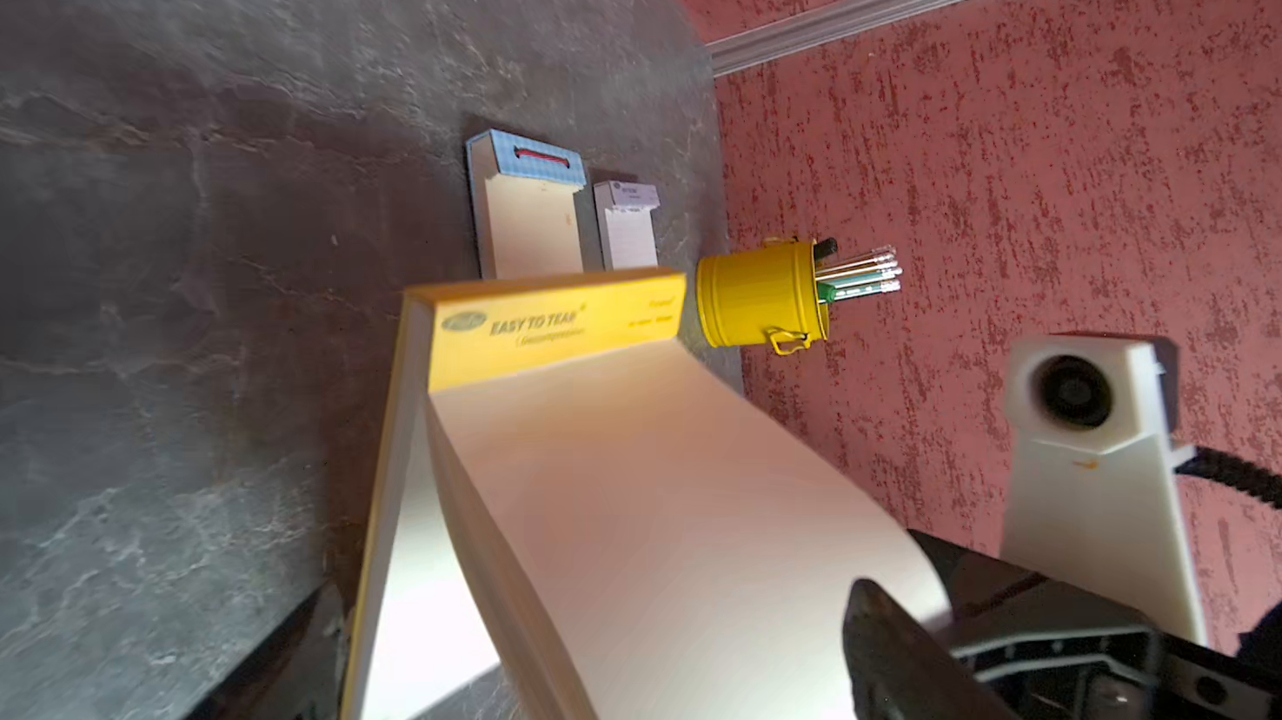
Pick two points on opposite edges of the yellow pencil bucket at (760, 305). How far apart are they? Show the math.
True span: about 9.0 cm
Edge pixels: (750, 251), (770, 345)
Span in the image = sqrt((770 - 750)^2 + (345 - 251)^2) = 96 px
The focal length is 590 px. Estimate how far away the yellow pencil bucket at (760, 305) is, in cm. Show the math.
Depth = focal length * true span / span in the image = 590 * 9.0 / 96 = 55.3 cm
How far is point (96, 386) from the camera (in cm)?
14.1
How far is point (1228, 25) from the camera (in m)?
0.616
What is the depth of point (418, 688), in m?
0.187
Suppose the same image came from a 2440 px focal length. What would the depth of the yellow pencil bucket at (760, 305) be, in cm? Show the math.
Depth = focal length * true span / span in the image = 2440 * 9.0 / 96 = 228.8 cm
